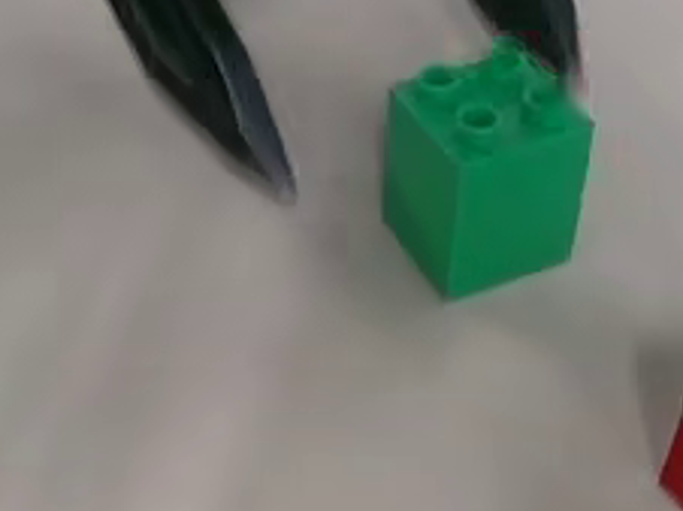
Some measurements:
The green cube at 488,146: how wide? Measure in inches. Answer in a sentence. A gripper closing on the green cube at 488,146 needs an opening of about 2.0 in.
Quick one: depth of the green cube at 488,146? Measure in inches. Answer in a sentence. The distance between the camera and the green cube at 488,146 comes out to 9.5 in.
